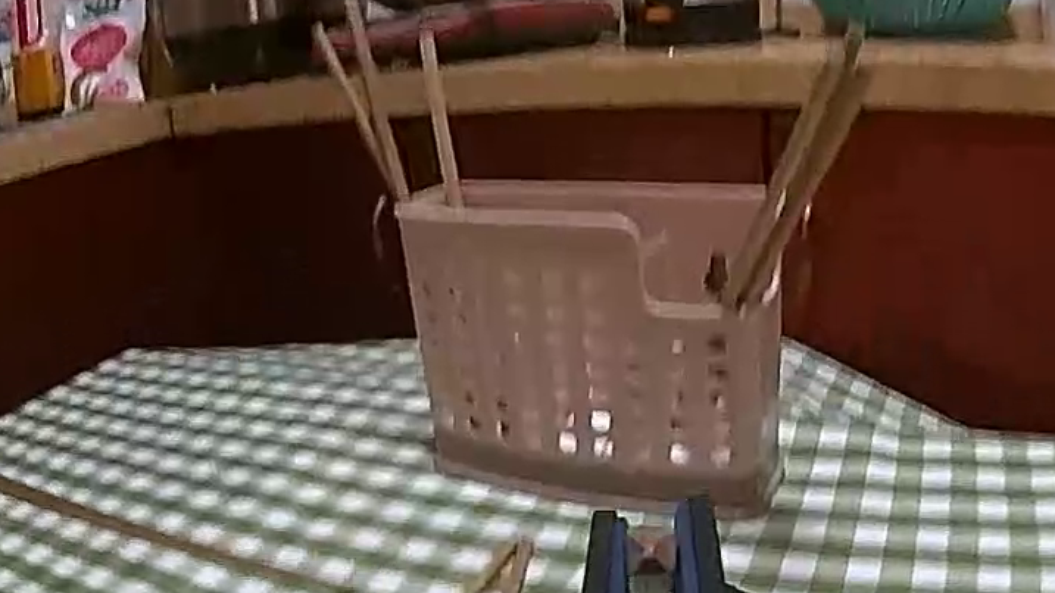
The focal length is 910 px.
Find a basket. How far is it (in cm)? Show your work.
Position in the image: (584, 367)
Edges: (585, 497), (590, 182)
Apparent size = sqrt((590 - 585)^2 + (497 - 182)^2) = 315 px
Real size: about 15.8 cm
Distance from the camera = focal length * real size / apparent size = 910 * 15.8 / 315 = 45.6 cm
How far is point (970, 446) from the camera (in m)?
0.47
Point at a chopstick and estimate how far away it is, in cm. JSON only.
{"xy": [437, 115], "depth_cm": 47.5}
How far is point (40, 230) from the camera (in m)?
0.81
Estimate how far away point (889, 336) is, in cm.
75.1
